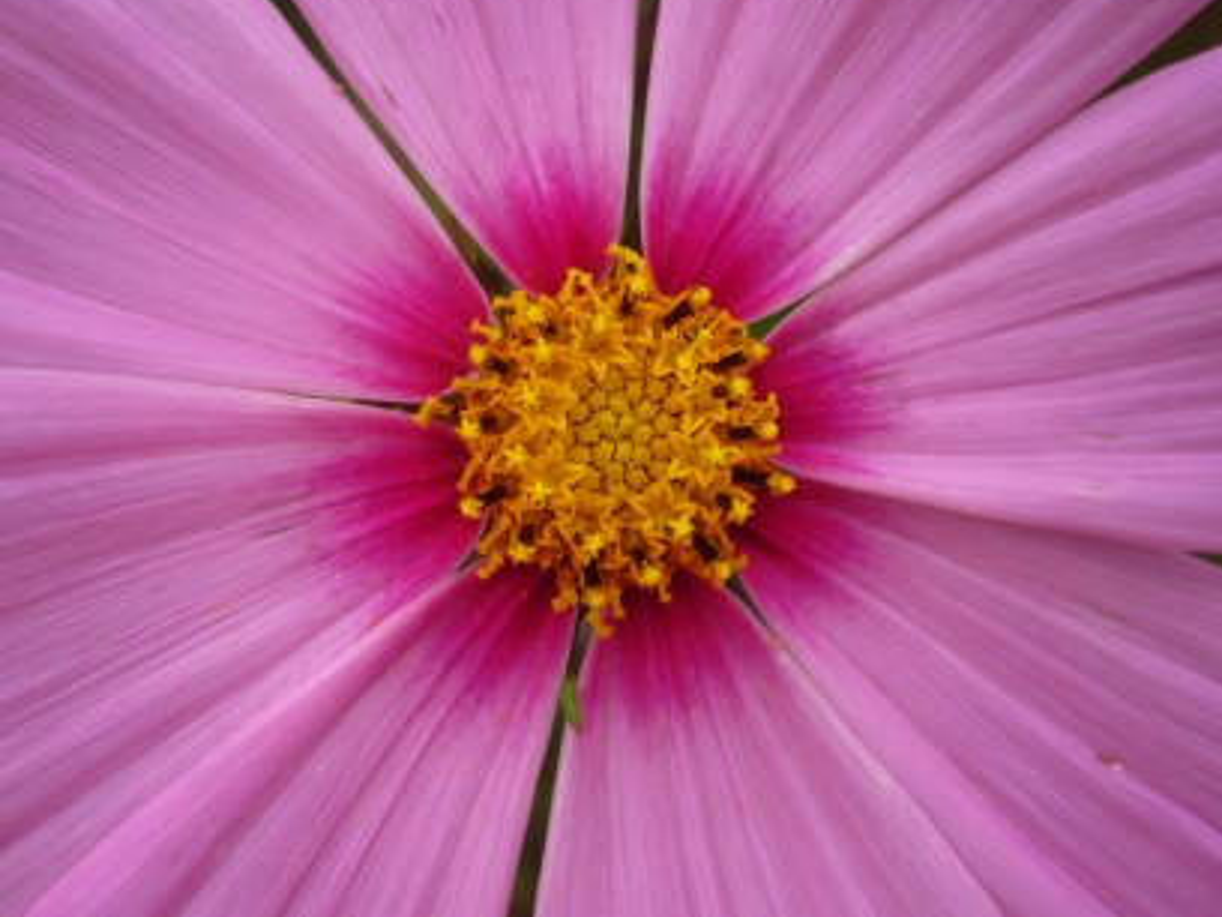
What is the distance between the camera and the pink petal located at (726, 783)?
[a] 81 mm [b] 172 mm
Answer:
a
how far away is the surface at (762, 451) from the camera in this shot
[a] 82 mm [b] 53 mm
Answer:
a
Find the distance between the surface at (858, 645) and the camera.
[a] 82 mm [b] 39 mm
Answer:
a
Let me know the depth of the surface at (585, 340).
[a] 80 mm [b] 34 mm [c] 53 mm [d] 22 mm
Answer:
a
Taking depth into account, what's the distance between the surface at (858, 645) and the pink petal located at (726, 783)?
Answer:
8 mm
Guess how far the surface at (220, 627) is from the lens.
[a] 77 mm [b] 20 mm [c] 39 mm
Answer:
a
